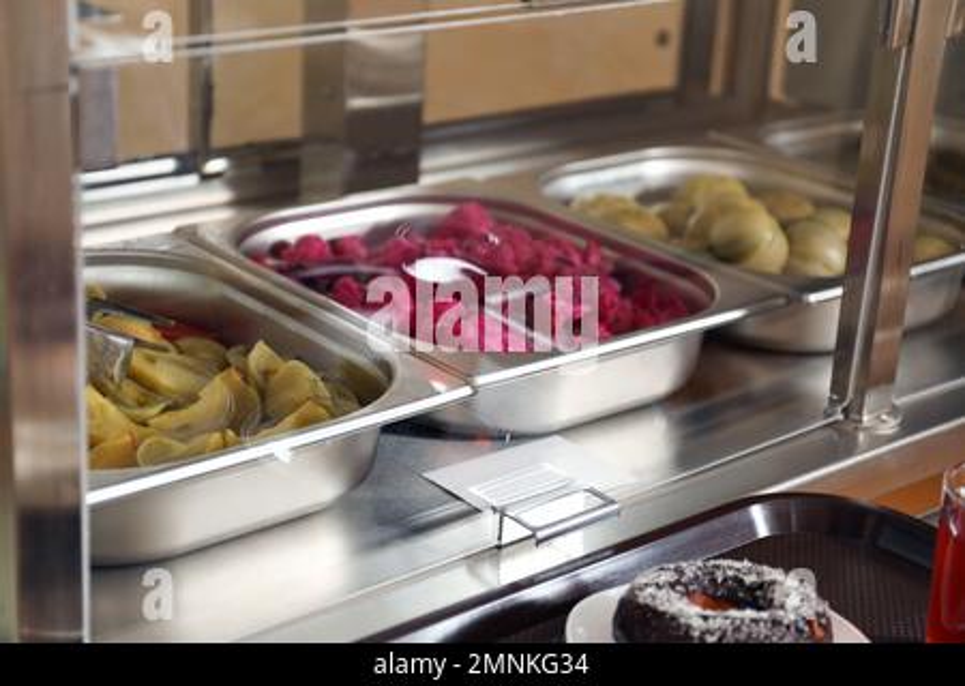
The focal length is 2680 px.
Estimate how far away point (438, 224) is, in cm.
175.7
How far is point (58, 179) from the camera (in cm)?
120.2
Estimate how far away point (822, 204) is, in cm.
188.9
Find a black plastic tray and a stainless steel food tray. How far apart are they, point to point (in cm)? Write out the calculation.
Black plastic tray: pixel (740, 530), depth ~ 145.3 cm
Stainless steel food tray: pixel (522, 374), depth ~ 150.6 cm
Gap in the image plane ~ 14.5 cm
Depth gap = 150.6 - 145.3 = 5.3 cm
Total distance = sqrt(gap in the image plane**2 + depth gap**2) = sqrt(14.5**2 + 5.3**2) = 15.4 cm
